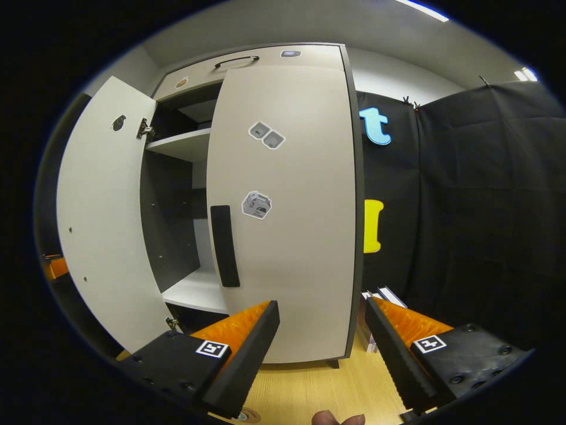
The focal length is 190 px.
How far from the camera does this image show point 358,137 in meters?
0.295

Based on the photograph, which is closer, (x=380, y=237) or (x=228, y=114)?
(x=228, y=114)

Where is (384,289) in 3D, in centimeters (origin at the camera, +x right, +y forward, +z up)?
(34.2, 53.6, -30.7)

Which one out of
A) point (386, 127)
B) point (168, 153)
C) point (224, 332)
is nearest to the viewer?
point (224, 332)

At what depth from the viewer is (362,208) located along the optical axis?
304 millimetres

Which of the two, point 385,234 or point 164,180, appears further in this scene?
point 385,234

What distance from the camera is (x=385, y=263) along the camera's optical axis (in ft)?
3.071

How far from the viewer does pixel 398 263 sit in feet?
3.074

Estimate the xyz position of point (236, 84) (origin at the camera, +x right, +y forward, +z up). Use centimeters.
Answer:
(-11.5, 30.4, 30.3)

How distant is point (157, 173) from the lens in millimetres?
437

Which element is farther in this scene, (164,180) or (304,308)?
(164,180)

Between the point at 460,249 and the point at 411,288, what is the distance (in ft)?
1.566

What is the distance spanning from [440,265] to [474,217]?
0.369m

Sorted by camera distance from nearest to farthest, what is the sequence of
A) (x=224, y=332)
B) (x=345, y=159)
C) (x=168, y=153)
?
(x=224, y=332), (x=345, y=159), (x=168, y=153)

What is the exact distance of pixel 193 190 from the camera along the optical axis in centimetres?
63.4

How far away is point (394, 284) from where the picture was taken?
944 millimetres

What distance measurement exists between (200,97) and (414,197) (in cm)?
116.8

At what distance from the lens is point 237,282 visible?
0.300m

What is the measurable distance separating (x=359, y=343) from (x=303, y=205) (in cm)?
62.6

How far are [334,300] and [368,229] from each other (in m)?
0.701

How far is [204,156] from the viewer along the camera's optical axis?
0.560m

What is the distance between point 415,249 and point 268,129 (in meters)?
1.118

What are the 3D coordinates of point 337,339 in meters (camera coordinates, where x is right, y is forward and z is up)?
(0.110, 0.330, -0.333)
